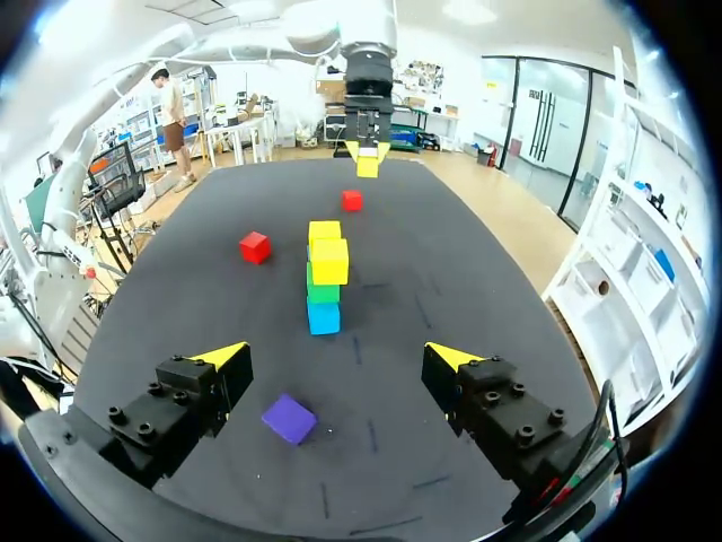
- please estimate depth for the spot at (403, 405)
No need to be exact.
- The spot at (403, 405) sits 18 cm from the camera.
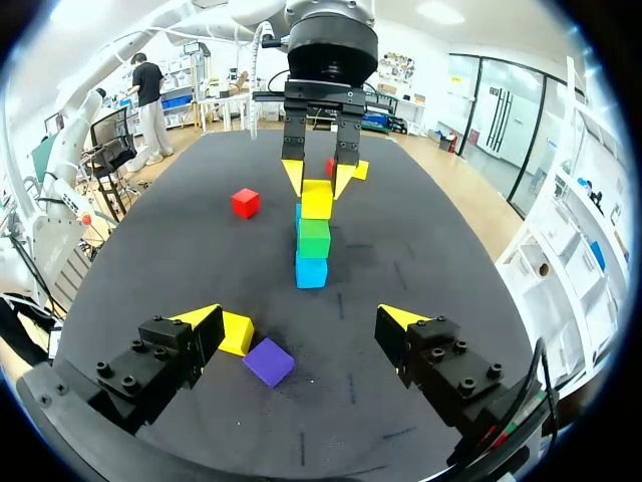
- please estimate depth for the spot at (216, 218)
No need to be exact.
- The spot at (216, 218) sits 30 cm from the camera.
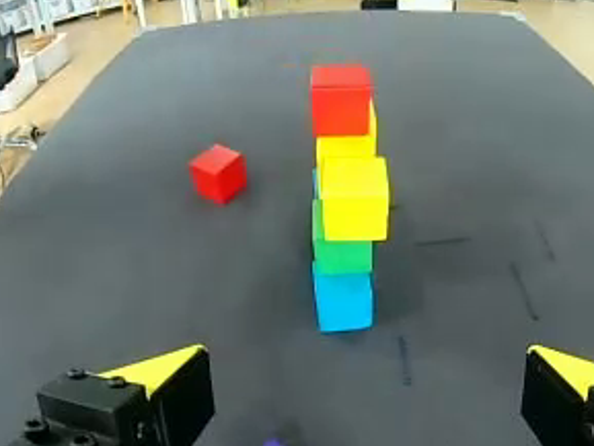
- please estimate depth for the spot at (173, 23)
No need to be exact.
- The spot at (173, 23) sits 307 cm from the camera.
